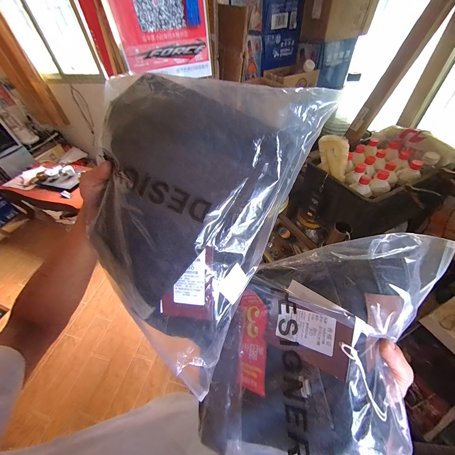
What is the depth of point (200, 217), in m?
0.236
